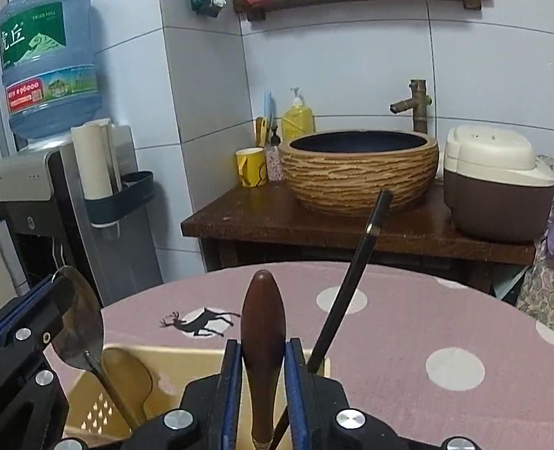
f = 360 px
**Please report the distance between the lens and the point at (41, 18).**
60.7 centimetres

**Compare the depth of the point at (7, 122) and the point at (258, 329). Which is farther?**
the point at (7, 122)

**How far off is the point at (505, 255) from whoever took this picture?**
58.8 centimetres

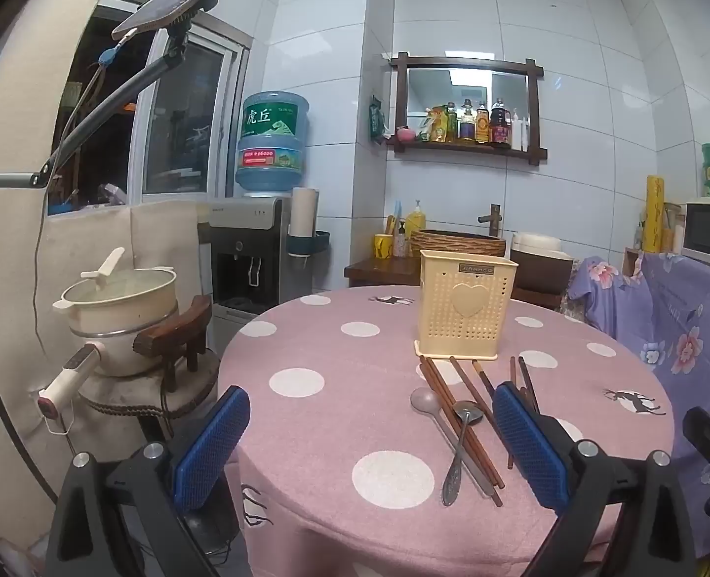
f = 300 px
**Please report the distance between the lens and the point at (582, 500).**
3.9 centimetres

**Compare the depth of the point at (425, 238) and the point at (418, 360). Which is farther?**
the point at (425, 238)

**How far off is the point at (131, 409) from whoever took this picture?**
43.1 centimetres

